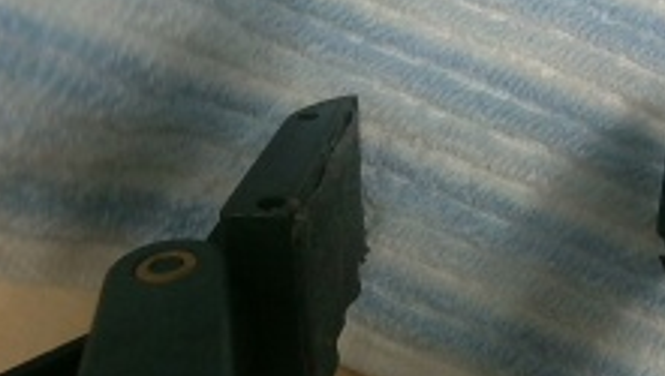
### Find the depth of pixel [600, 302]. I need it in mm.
122

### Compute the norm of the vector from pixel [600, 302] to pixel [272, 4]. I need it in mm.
82

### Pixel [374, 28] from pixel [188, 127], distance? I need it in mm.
38

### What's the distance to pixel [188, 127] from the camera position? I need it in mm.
117

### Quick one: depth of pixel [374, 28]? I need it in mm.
124

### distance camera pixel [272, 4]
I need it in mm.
112

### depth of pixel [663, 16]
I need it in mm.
115

